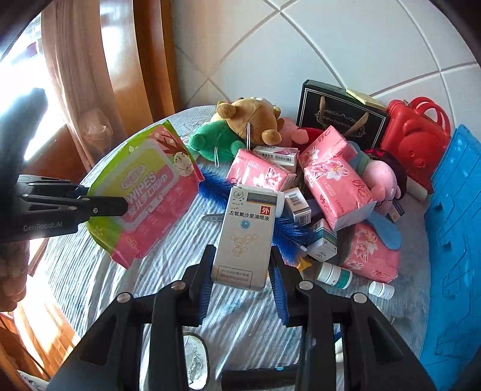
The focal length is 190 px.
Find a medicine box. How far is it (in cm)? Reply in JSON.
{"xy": [245, 238], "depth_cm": 10.5}
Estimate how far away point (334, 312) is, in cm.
6.2
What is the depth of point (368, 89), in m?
0.426
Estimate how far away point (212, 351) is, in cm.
20.9
